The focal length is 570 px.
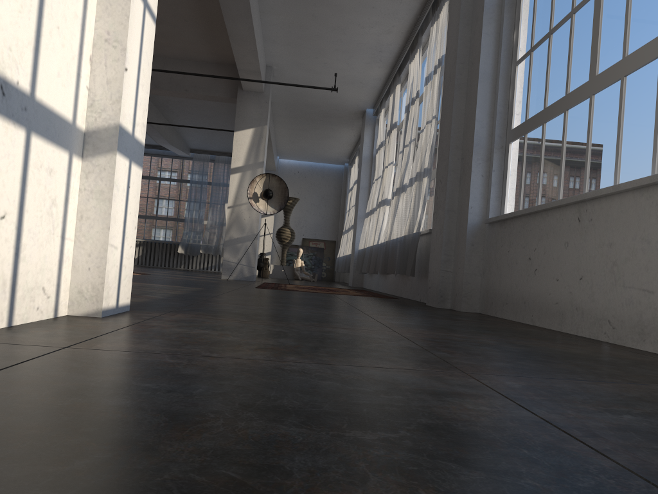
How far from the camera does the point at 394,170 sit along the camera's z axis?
33.1ft

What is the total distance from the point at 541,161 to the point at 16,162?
12.1ft

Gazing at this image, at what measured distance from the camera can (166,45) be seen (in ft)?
32.4

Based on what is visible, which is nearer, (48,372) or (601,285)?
(48,372)

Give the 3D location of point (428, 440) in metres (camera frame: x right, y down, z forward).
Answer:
(0.12, 0.29, 0.91)

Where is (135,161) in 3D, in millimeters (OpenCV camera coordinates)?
(-1002, -451, 2614)

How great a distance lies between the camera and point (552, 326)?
3.80m

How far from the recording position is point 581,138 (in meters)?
3.86

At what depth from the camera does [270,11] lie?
827 centimetres

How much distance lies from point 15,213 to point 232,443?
55.6 inches

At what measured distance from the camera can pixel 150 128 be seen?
14.2 m

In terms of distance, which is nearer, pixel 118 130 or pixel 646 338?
pixel 118 130

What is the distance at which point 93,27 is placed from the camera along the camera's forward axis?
234 cm

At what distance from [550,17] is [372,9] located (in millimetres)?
4001

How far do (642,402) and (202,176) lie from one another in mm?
18628

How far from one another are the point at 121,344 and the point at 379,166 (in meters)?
10.2

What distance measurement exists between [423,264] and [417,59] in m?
3.35

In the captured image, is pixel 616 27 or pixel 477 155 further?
pixel 477 155

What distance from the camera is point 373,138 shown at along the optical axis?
12.8m

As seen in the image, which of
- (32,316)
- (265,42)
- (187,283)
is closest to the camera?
(32,316)

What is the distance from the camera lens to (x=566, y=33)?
4222 millimetres

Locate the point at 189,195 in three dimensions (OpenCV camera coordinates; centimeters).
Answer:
(-544, -210, 1885)

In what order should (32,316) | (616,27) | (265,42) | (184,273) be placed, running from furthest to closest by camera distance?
(184,273)
(265,42)
(616,27)
(32,316)
